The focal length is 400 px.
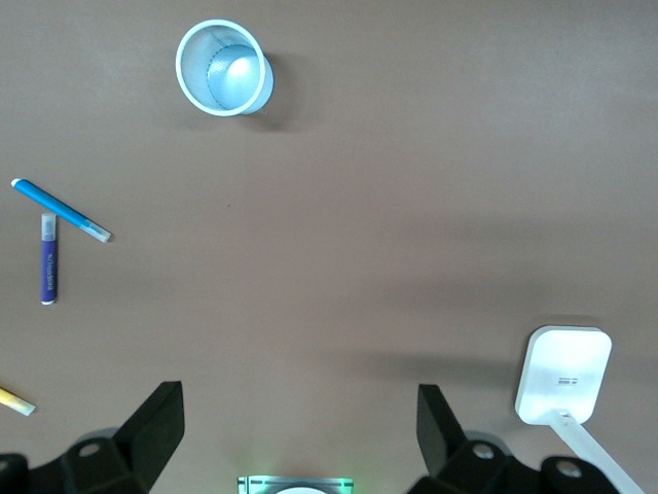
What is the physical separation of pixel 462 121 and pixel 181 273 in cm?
42.8

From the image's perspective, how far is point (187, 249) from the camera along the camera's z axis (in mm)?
549

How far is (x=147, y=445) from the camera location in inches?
4.71

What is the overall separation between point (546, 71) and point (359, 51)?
23.3 cm

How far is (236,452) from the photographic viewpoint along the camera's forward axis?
0.646 m

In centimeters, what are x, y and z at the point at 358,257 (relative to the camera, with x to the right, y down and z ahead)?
(3.7, 1.3, 55.5)

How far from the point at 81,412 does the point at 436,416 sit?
2.258ft

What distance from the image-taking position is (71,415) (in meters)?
0.623

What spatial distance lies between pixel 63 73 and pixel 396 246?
474mm

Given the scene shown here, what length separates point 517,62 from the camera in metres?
0.484

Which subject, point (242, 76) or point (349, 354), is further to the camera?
point (349, 354)

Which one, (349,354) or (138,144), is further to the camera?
(349,354)

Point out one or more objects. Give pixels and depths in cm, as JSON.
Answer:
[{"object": "white rectangular block", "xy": [563, 375], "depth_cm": 59.2}]

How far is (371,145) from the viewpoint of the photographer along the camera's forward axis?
51.2cm

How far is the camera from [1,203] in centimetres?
52.7

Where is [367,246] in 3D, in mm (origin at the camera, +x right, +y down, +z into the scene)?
(49, -3, 550)

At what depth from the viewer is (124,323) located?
57.9cm
